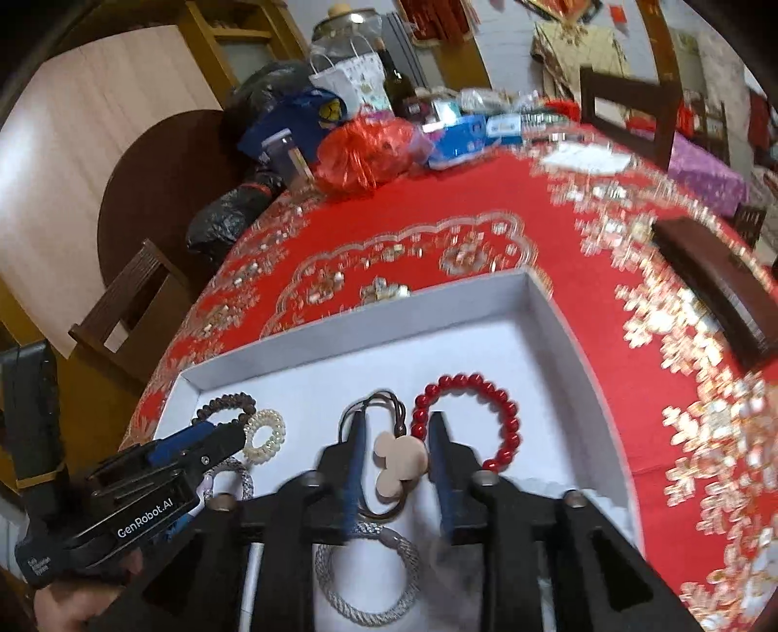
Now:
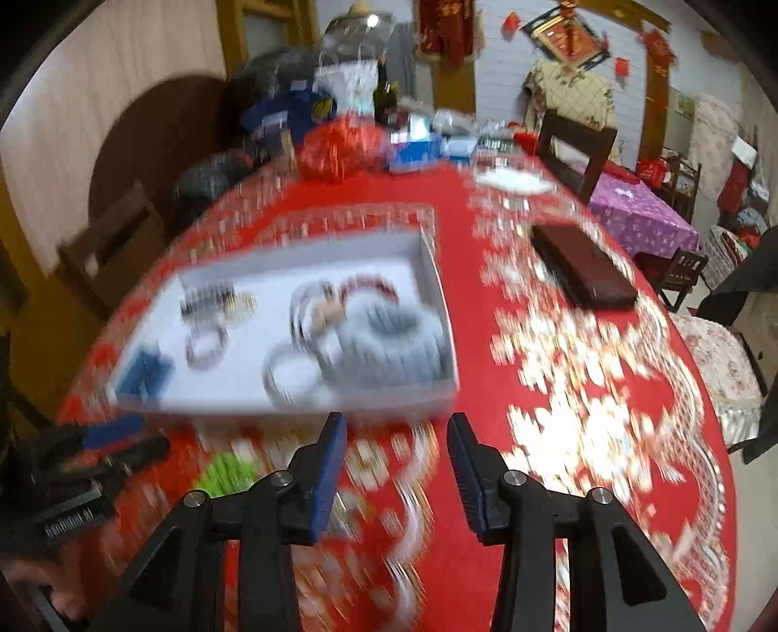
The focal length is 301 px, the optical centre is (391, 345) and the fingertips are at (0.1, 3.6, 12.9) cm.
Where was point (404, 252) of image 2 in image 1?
[503, 308]
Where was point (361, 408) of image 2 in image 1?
out of view
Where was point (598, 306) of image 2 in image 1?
[767, 359]
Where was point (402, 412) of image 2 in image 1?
out of view
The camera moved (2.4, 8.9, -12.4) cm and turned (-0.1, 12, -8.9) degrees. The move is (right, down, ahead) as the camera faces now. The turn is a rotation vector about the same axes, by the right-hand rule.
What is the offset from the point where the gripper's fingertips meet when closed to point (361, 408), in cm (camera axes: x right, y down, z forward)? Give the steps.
Match in image 1: out of view, so can't triangulate
Estimated depth ≈ 19.2 cm
Right of the camera = (x - centre x) * depth / focal length = (361 - 391) * 19.2 / 301 = -1.9 cm
Down from the camera = (y - centre y) * depth / focal length = (408 - 345) * 19.2 / 301 = 4.0 cm
From the fingertips = (right, down, depth) - fingertips = (-1.9, 4.0, 19.2) - (0.1, 3.6, 12.9) = (-2.0, 0.4, 6.3) cm
Would closing now pinch that exact spot? no
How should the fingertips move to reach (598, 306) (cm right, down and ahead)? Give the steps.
Match in image 1: (767, 359)
Lens distortion: too large to triangulate
Estimated depth ≈ 25.6 cm
Right of the camera ≈ 21.4 cm
Down from the camera ≈ -4.0 cm
From the fingertips = (right, down, depth) - fingertips = (21.4, -4.0, 25.6) - (0.1, 3.6, 12.9) = (21.3, -7.6, 12.7) cm
Would closing now pinch that exact spot? no
